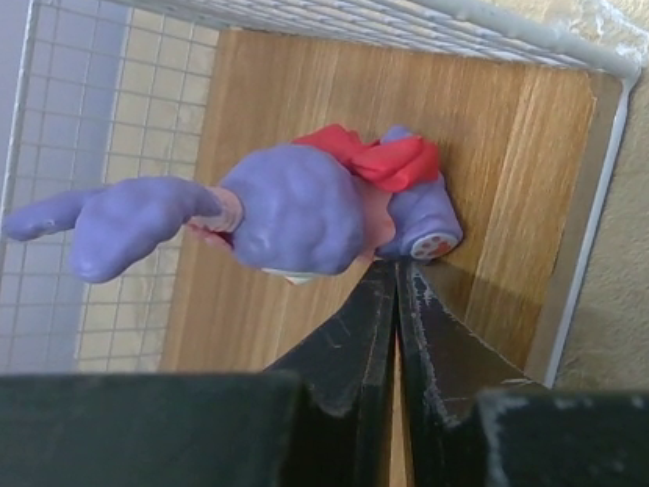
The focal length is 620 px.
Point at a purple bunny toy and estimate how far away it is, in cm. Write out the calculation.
Location: (322, 201)
Edges: (73, 247), (443, 181)
Span in pixels = sqrt((443 - 73)**2 + (247 - 181)**2) = 376 px
True span ~ 8.0 cm
Depth = focal length * true span / span in pixels = 620 * 8.0 / 376 = 13.2 cm
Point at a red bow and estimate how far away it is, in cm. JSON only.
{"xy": [399, 165], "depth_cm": 13.8}
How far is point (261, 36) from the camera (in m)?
0.234
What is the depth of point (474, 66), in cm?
15.1
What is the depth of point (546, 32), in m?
0.105
